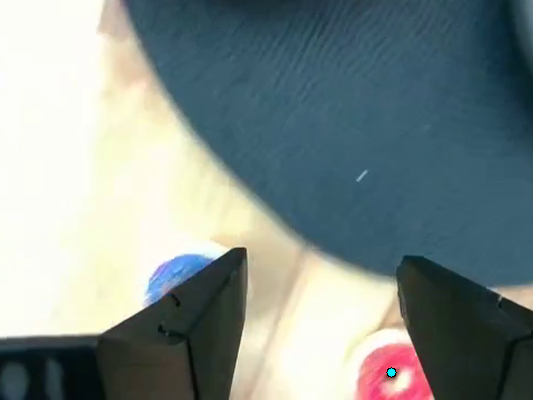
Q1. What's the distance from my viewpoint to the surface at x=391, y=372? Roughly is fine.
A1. 19 cm

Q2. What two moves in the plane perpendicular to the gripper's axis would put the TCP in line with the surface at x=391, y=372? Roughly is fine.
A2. right by 4 cm / down by 9 cm

